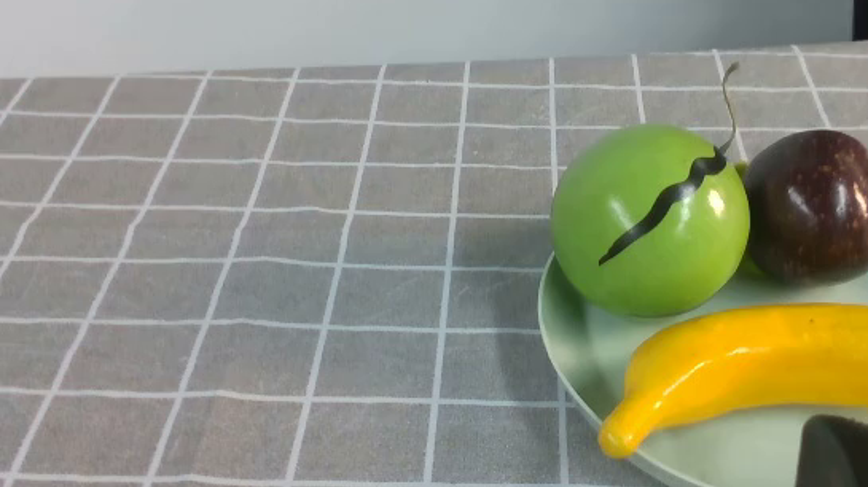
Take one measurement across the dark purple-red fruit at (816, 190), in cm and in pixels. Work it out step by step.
Real size ~ 6.6 cm
Edge pixels: (813, 130), (823, 283)
Size in the image = sqrt((823 - 813)**2 + (283 - 130)**2) = 153 px
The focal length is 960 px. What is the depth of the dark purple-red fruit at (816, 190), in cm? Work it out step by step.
Depth = focal length * real size / size in the image = 960 * 6.6 / 153 = 41.4 cm
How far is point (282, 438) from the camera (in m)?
0.369
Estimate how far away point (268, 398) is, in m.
0.385
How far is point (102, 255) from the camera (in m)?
0.454
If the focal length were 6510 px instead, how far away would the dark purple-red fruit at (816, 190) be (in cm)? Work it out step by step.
Depth = focal length * real size / size in the image = 6510 * 6.6 / 153 = 280.8 cm
